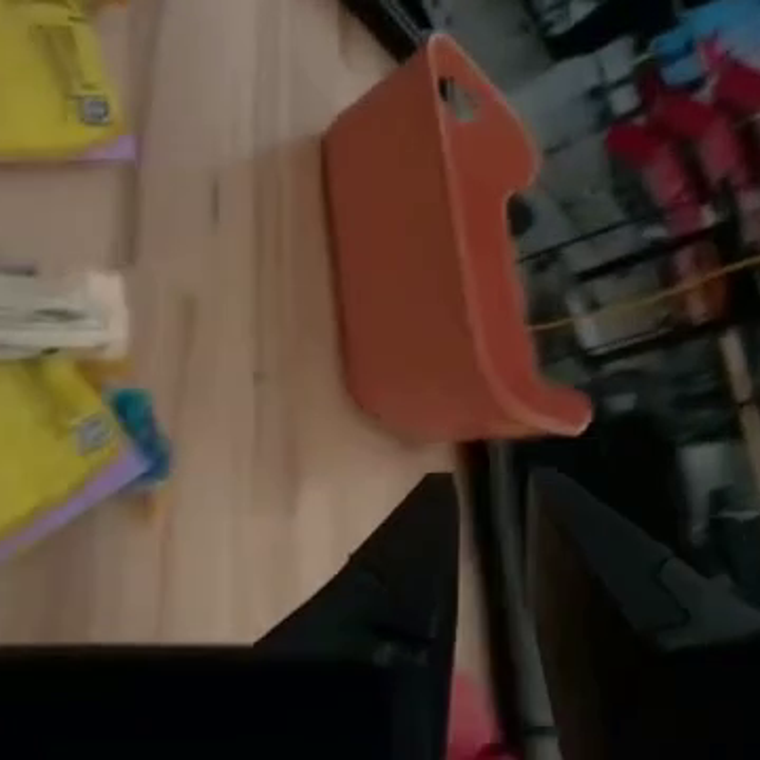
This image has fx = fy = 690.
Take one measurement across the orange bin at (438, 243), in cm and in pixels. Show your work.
Physical size ~ 18.9 cm
Edge pixels: (398, 68), (478, 439)
Apparent size = sqrt((478 - 398)**2 + (439 - 68)**2) = 380 px
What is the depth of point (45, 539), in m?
0.193
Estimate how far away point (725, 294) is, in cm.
303.7
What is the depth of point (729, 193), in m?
3.080
